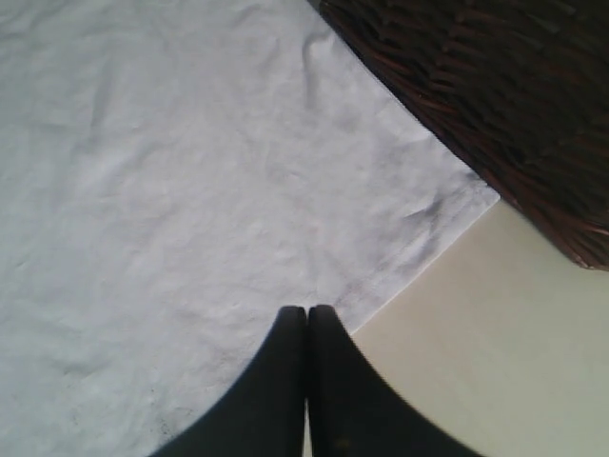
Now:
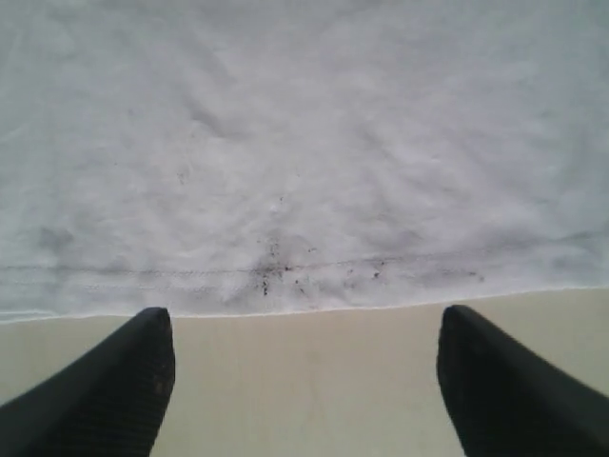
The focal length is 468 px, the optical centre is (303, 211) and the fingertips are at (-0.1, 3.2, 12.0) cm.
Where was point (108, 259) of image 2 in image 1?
out of view
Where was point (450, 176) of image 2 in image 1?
[251, 309]
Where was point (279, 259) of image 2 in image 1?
[171, 433]
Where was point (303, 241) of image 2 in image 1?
[182, 410]
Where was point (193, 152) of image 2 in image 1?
[74, 397]
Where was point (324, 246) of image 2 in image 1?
[197, 404]
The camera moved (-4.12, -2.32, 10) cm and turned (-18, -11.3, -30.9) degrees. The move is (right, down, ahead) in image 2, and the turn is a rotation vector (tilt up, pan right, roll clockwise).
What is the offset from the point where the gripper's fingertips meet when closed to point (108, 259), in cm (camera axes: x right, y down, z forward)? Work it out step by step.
Match in image 1: out of view, so can't triangulate
Depth ≈ 21.1 cm
Right of the camera = (x - centre x) * depth / focal length = (108 - 303) * 21.1 / 468 = -8.8 cm
Down from the camera = (y - centre y) * depth / focal length = (259 - 211) * 21.1 / 468 = 2.2 cm
Offset = (right, down, depth) - fingertips = (-8.8, 2.2, 21.1) - (-0.1, 3.2, 12.0) = (-8.7, -1.0, 9.1) cm
Would the fingertips close on that exact spot? no
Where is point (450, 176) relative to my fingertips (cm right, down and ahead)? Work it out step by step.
Match in image 1: (251, 309)
Lens distortion: small
With the camera's turn undone = (251, 309) rotated by (18, 11.3, 30.9) degrees = (337, 151)
Disparity in x = 337 - 450 = -113 px
Pixels from centre = 337 - 303 = 34 px
Depth = (focal length * move right - pixels from centre * move ahead) / disparity = (468 * (-4.12) - 34 * 10) / (-113) = (-1928.16 - 340) / (-113) = -2268.16 / (-113) = 20.1 cm
Right of the camera = (x - centre x) * depth / focal length = (450 - 303) * 20.1 / 468 = 6.3 cm
Down from the camera = (y - centre y) * depth / focal length = (176 - 211) * 20.1 / 468 = -1.5 cm
Offset = (right, down, depth) - fingertips = (6.3, -1.5, 20.1) - (-0.1, 3.2, 12.0) = (6.4, -4.7, 8.1) cm
Would the fingertips close on that exact spot? no
